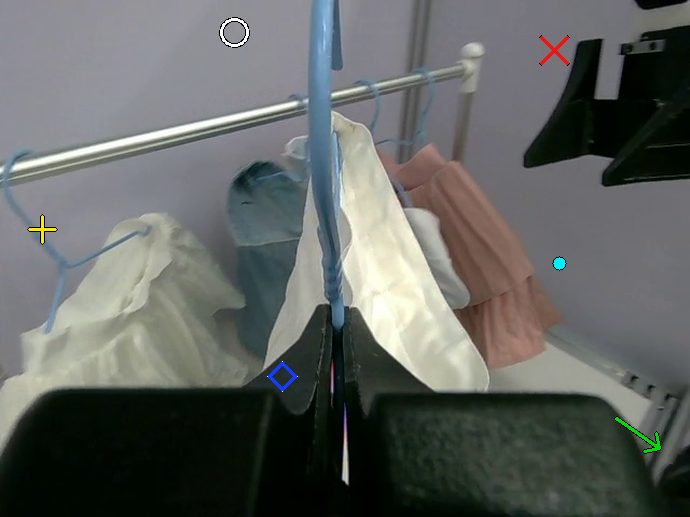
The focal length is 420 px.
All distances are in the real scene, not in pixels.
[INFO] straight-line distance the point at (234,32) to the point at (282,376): 669 millimetres
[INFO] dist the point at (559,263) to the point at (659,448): 366 millimetres
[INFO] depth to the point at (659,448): 703 millimetres
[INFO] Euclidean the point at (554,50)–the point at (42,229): 844 millimetres
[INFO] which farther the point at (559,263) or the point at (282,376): the point at (559,263)
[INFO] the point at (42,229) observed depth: 548 millimetres
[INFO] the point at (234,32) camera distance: 622 millimetres
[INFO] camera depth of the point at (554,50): 721 millimetres
